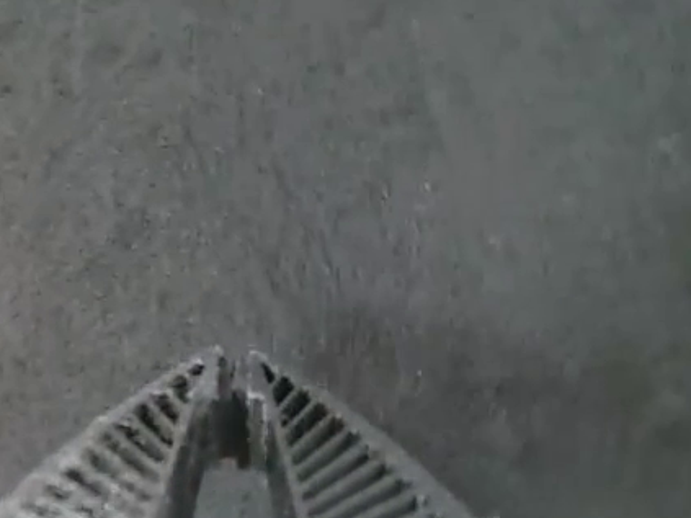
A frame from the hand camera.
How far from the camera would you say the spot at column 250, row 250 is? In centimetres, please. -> The spot at column 250, row 250 sits 15.1 centimetres from the camera.
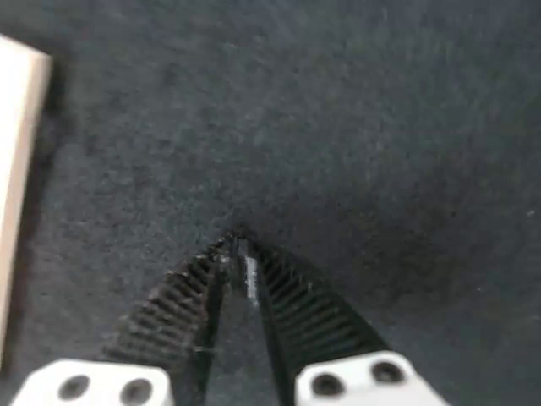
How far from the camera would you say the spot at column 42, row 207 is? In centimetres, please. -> The spot at column 42, row 207 sits 12.1 centimetres from the camera.
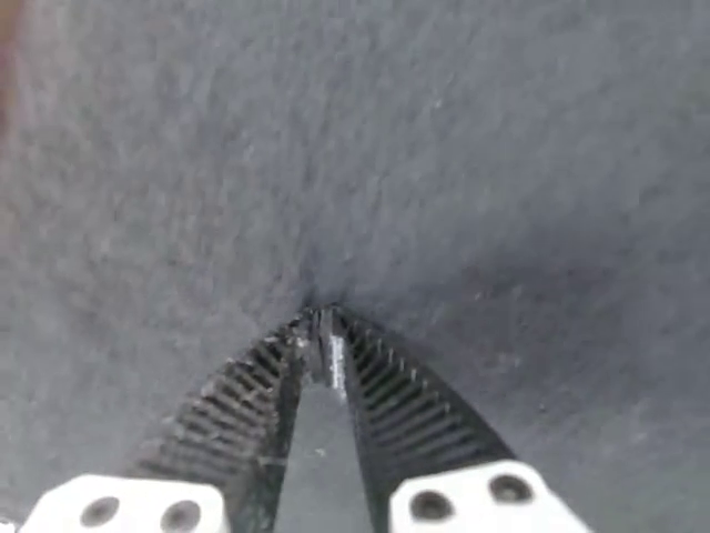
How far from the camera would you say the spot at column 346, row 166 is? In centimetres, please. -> The spot at column 346, row 166 sits 10.7 centimetres from the camera.
